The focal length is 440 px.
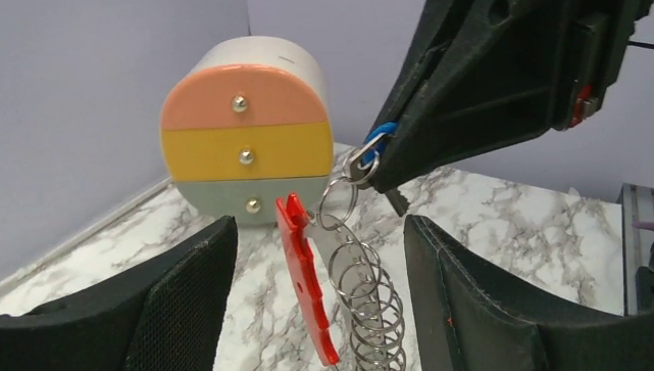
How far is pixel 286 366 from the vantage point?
0.48 meters

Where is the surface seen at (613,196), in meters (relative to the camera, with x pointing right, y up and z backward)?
(0.488, -0.019, -0.733)

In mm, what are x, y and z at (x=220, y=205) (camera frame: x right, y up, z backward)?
(-151, -29, -639)

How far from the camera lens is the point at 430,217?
2.243 ft

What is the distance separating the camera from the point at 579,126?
0.70 m

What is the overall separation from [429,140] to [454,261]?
0.09 m

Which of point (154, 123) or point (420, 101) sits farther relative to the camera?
point (154, 123)

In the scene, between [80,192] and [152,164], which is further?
[152,164]

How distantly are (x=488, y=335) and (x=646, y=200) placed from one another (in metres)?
0.78

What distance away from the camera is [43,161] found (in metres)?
0.63

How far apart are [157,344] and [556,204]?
2.381 feet

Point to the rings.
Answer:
[374,328]

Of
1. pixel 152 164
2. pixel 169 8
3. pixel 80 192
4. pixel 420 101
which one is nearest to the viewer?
pixel 420 101

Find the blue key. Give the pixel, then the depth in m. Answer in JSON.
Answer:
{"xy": [376, 139], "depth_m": 0.177}

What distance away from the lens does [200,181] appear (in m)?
0.62

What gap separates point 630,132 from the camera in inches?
26.39

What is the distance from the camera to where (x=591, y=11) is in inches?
6.09

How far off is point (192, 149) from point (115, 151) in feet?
0.70

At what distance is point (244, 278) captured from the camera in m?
0.59
